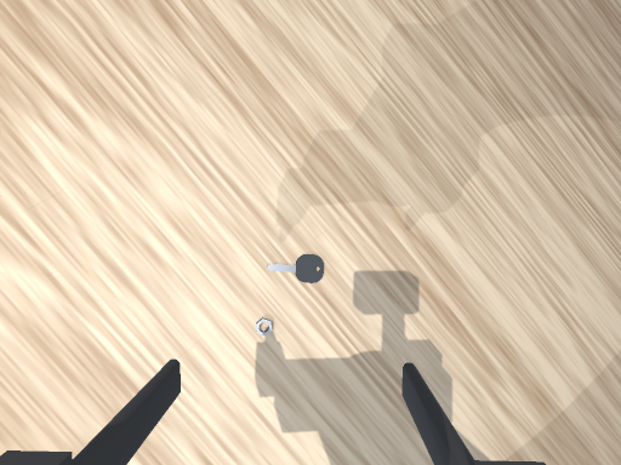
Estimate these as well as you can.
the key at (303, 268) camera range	274 millimetres.
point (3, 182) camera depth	235 millimetres.
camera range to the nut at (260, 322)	256 millimetres.
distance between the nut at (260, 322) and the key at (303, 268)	61 millimetres.
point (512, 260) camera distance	327 millimetres.
